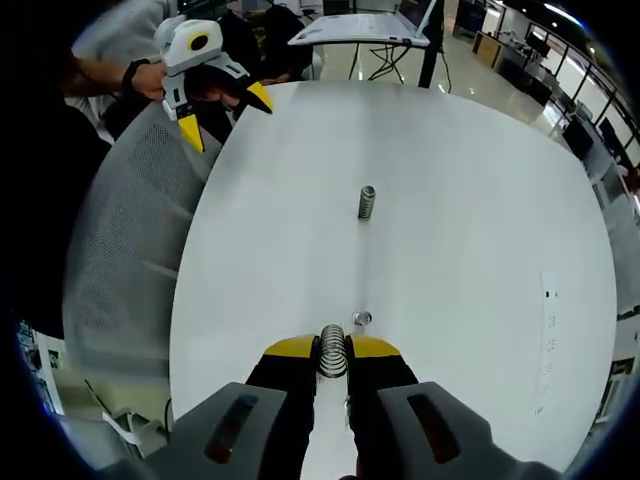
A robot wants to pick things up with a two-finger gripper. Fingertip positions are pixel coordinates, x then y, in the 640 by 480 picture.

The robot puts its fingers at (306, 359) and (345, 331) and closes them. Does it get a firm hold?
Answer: No

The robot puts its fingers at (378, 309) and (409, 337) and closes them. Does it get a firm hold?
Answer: No

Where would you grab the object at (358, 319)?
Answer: [[358, 302], [362, 335]]

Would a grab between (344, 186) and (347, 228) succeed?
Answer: No

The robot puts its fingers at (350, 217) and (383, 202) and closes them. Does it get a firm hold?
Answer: Yes

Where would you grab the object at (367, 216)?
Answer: [[348, 192], [384, 221]]

